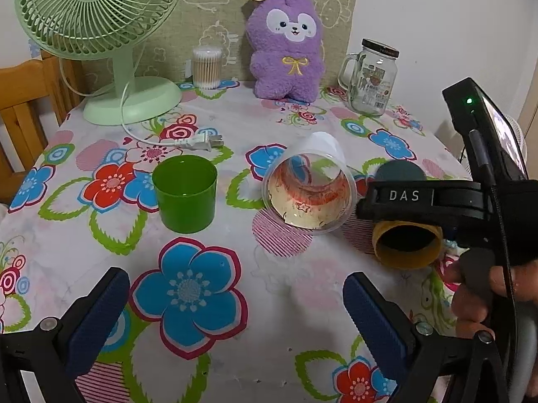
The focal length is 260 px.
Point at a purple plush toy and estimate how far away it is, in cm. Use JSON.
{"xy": [284, 30], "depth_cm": 36.1}
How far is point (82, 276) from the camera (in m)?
0.175
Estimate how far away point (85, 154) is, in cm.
29.2
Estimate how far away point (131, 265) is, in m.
0.189
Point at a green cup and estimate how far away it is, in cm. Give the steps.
Location: (184, 181)
Edges: (184, 155), (184, 233)
Apparent size = 233 - 155 = 78 px
Physical size ≈ 6.7 cm
Depth = focal length × physical size / apparent size = 260 × 6.7 / 78 = 22.3 cm
